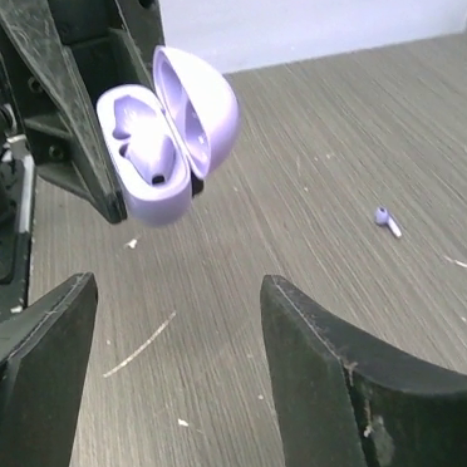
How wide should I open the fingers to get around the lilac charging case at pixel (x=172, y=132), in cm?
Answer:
Measured across, the lilac charging case at pixel (x=172, y=132) comes to 4.3 cm.
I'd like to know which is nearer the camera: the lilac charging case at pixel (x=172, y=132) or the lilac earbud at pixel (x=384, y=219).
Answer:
Between the lilac charging case at pixel (x=172, y=132) and the lilac earbud at pixel (x=384, y=219), the one closer to the camera is the lilac charging case.
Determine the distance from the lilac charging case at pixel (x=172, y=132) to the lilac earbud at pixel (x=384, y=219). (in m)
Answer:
Taking depth into account, the lilac charging case at pixel (x=172, y=132) and the lilac earbud at pixel (x=384, y=219) are 0.359 m apart.
